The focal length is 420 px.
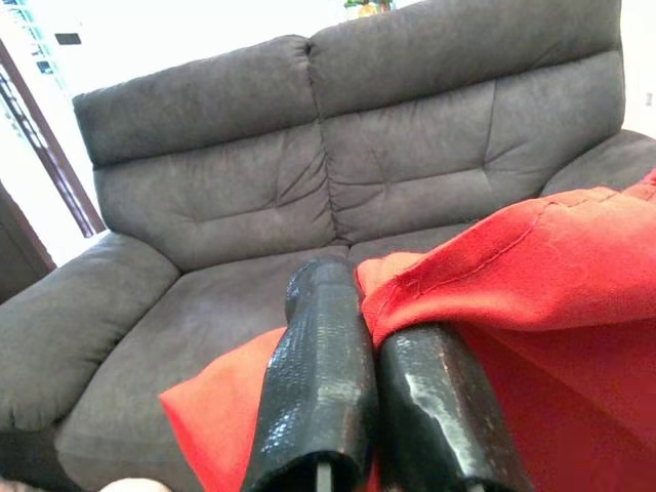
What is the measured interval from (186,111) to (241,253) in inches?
14.69

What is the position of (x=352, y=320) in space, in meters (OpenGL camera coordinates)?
(0.003, -0.012, -0.063)

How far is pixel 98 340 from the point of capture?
2.711ft

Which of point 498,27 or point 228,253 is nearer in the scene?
point 498,27

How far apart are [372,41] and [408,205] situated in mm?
373

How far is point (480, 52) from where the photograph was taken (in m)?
0.893

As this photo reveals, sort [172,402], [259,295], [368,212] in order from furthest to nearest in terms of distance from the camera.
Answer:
[368,212]
[259,295]
[172,402]

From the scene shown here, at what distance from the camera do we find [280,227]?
104.1 cm

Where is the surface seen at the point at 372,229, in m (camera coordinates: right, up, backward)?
(0.101, 0.037, -1.008)

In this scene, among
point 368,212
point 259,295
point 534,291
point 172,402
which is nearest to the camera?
point 534,291

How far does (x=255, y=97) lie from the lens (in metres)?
0.983

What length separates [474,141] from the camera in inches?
36.86

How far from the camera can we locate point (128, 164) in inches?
43.05

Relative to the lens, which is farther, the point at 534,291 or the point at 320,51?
the point at 320,51

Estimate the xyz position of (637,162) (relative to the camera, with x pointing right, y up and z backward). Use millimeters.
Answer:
(582, 155, -783)

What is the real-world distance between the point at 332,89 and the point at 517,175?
0.464 m

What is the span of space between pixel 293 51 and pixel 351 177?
0.322m

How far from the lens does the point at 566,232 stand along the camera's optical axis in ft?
0.206

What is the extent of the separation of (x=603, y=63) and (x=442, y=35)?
35.4 centimetres

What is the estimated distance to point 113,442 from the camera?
0.694m

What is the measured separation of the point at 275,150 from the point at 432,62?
41.6 cm

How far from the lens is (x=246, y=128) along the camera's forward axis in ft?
3.362
